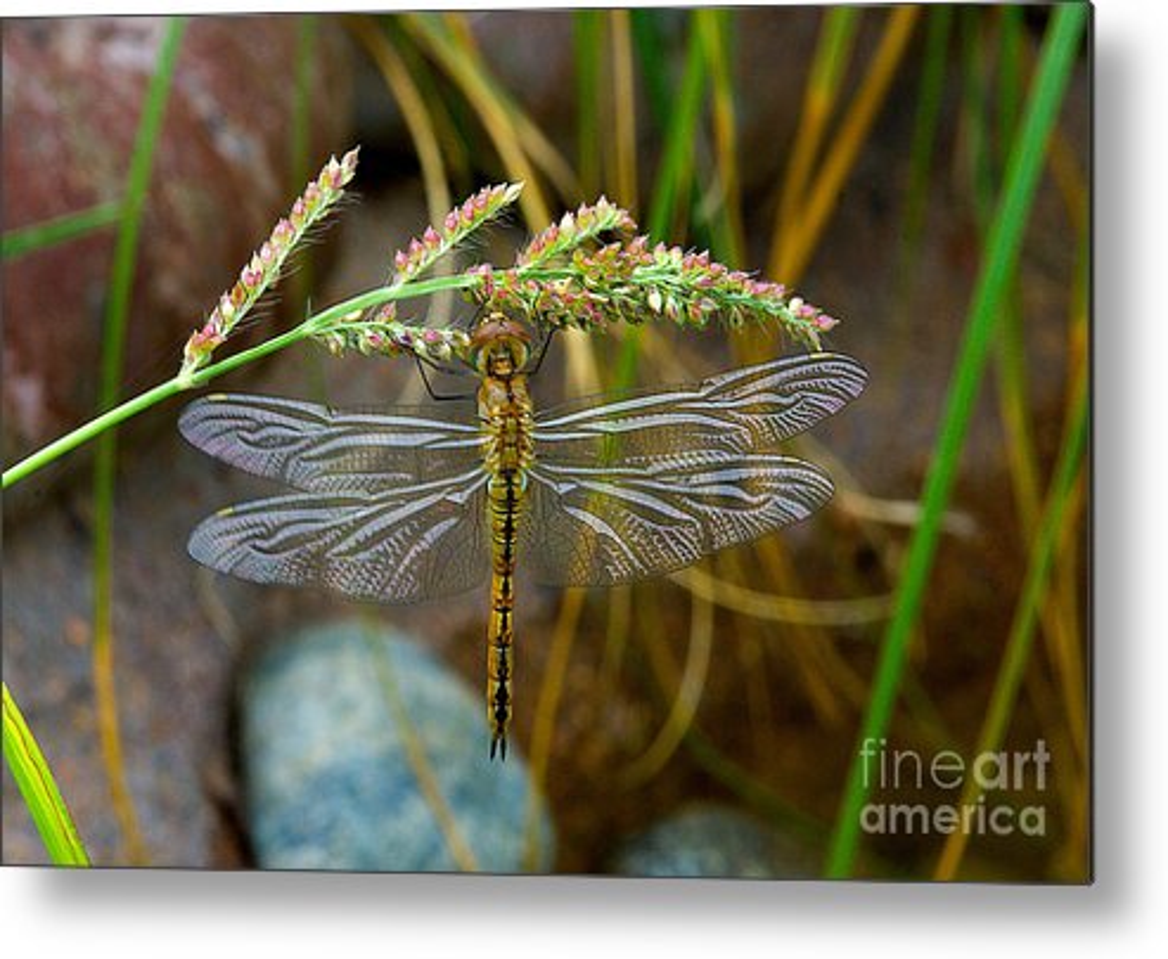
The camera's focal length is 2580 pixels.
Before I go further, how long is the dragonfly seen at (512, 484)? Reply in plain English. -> Judging from the image, the dragonfly seen at (512, 484) is about 7.7 cm long.
